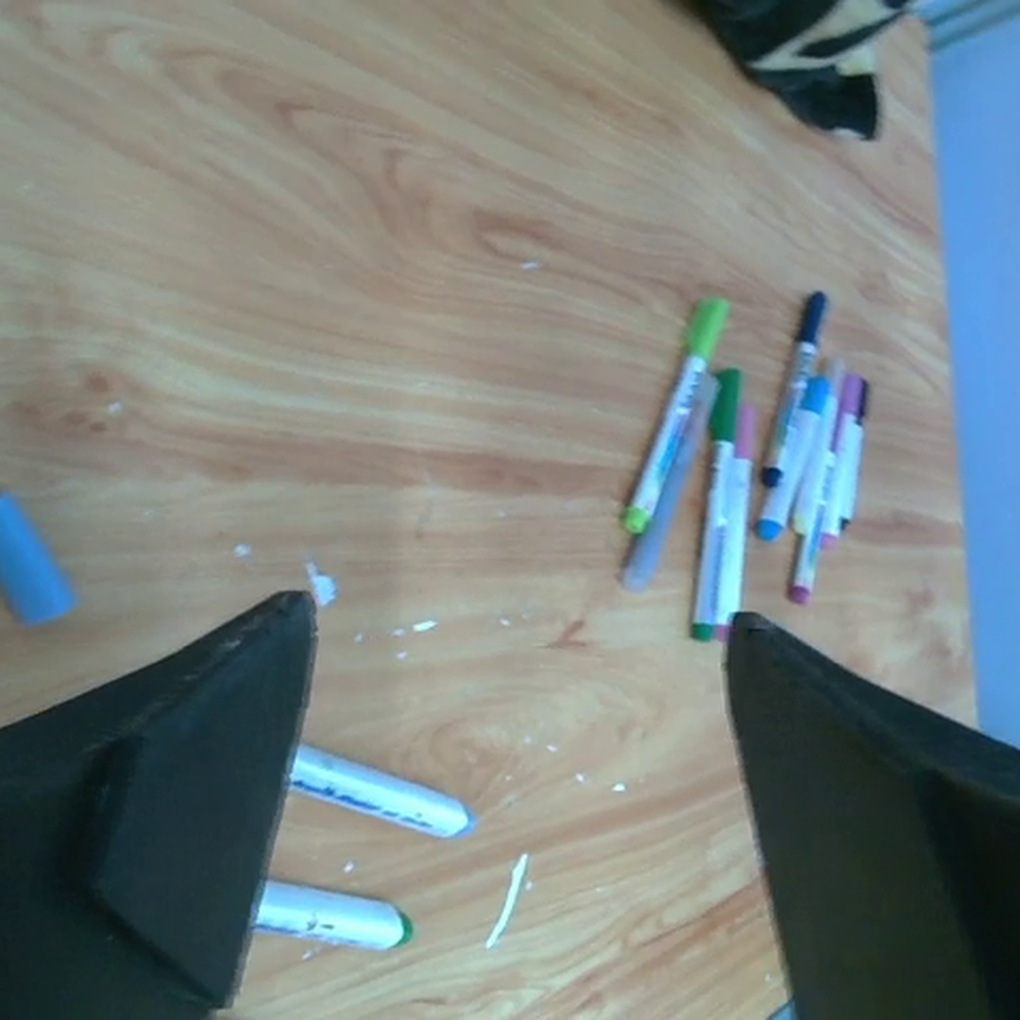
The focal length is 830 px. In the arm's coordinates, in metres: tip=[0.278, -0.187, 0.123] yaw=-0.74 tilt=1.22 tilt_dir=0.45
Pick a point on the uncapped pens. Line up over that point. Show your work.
Uncapped pens: at (375, 793)
Spot straight below the gripper: (223, 632)
Error right in the picture ≈ 0.050 m
Error up in the picture ≈ -0.047 m
Picture right, in the arm's axes = (cos(yaw), sin(yaw)) = (cos(-0.74), sin(-0.74)) = (0.738, -0.674)
Picture up, in the arm's axes = (-sin(yaw), cos(yaw)) = (0.674, 0.738)
Move = error right × picture right + error up × picture up = 0.050 × (0.738, -0.674) + (-0.047) × (0.674, 0.738) = (0.005, -0.068) m
New position = tip + move = (0.278, -0.187) + (0.005, -0.068) = (0.283, -0.255) m
Distance to move = √(0.005² + (-0.068)²) = 0.068 m
Lined up already (within 0.02 m)? 0.068 ≥ 0.02, so no
